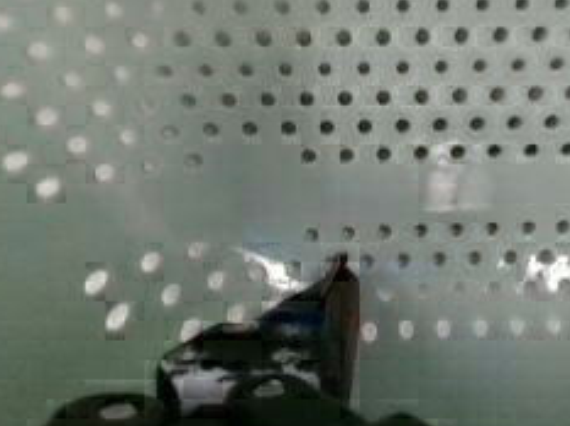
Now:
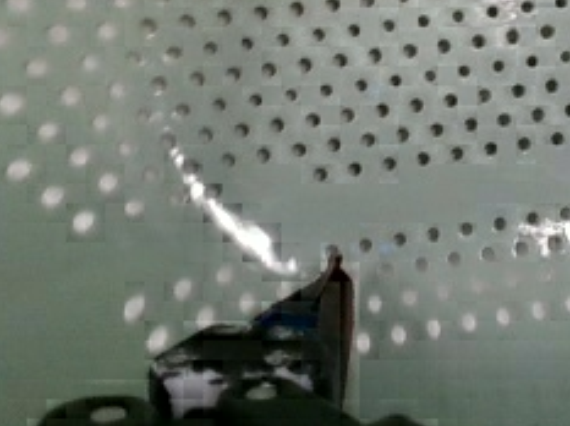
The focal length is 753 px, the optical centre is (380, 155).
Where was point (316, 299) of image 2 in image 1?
on the gripper
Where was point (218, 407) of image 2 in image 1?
on the gripper
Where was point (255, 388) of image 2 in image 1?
on the gripper
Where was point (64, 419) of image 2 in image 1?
on the gripper
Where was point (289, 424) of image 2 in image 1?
on the gripper
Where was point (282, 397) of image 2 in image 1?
on the gripper
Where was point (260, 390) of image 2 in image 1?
on the gripper
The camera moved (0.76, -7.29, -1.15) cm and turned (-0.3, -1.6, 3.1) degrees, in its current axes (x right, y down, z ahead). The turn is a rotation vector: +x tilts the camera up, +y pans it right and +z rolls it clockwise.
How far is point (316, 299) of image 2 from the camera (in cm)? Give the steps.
Match in image 1: it moves with the camera, so can't triangulate
Depth by eye ≈ 13.7 cm
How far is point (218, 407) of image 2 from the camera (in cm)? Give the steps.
Match in image 1: it moves with the camera, so can't triangulate
Depth by eye ≈ 10.5 cm
